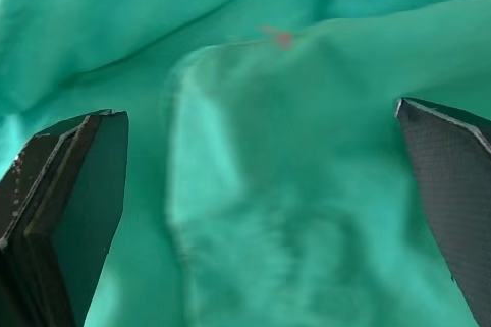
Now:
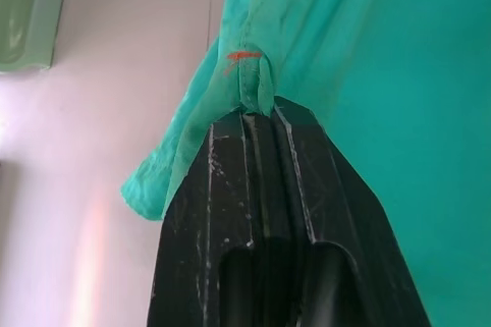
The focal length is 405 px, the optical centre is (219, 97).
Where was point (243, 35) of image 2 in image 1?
moved
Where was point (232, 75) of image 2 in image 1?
moved
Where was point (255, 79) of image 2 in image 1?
moved
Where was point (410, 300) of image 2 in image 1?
on the gripper
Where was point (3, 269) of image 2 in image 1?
out of view
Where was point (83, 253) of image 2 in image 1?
out of view
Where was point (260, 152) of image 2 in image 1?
on the gripper
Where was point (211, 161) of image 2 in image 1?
on the gripper
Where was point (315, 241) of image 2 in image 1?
on the gripper
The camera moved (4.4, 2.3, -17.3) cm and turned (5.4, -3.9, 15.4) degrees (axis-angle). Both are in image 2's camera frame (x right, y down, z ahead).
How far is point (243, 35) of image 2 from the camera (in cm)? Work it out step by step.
Match in image 1: it moved, so can't triangulate
Depth ≈ 9.8 cm
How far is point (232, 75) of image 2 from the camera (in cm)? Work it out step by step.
Match in image 1: it moved, so can't triangulate
Depth ≈ 9.3 cm
